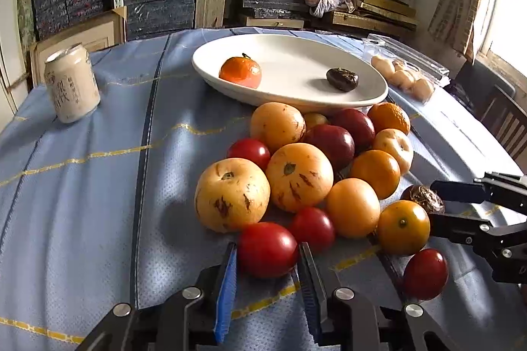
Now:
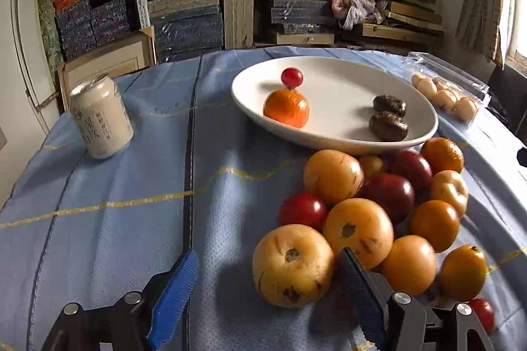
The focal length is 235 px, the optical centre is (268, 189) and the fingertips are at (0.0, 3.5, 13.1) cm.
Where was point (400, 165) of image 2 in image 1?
[343, 121]
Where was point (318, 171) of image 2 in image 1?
[263, 119]
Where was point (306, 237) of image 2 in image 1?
[244, 164]
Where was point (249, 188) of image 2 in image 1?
[201, 141]
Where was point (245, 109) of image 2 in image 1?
[203, 73]
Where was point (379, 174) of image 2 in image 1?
[321, 126]
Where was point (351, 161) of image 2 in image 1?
[294, 111]
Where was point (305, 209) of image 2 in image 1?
[250, 152]
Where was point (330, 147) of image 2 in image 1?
[277, 103]
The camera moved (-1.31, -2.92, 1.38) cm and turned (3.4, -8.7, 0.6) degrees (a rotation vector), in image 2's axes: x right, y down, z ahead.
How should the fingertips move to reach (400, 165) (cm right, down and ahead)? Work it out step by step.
In image 1: (343, 121)
Lens distortion: too large to triangulate
Estimated depth ≈ 16.5 cm
Right of the camera ≈ 10.5 cm
Down from the camera ≈ -1.9 cm
From the fingertips = (right, down, depth) - fingertips = (10.5, -1.9, 16.5) - (0.0, 3.5, 13.1) = (10.5, -5.4, 3.4) cm
Would the fingertips close on that exact spot? no
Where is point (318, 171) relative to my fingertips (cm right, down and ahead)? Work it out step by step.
In image 1: (263, 119)
Lens distortion: small
Corrected for the turn = (263, 119) rotated by (-3.4, 8.7, -0.6) degrees = (298, 133)
Disparity in y = 133 - 171 = -38 px
Pixels from centre = 133 - 189 = -56 px
Depth = (focal length × move down - pixels from centre × move ahead) / disparity = (235 × (-2.92) - (-56) × 1.38) / (-38) = (-686.2 - (-77.28)) / (-38) = -608.92 / (-38) = 16.0 cm
Right of the camera = (x - centre x) × depth / focal length = (318 - 268) × 16.0 / 235 = 3.4 cm
Down from the camera = (y - centre y) × depth / focal length = (171 - 189) × 16.0 / 235 = -1.2 cm
From the fingertips = (right, down, depth) - fingertips = (3.4, -1.2, 16.0) - (0.0, 3.5, 13.1) = (3.4, -4.7, 2.9) cm
Would the fingertips close on that exact spot? no
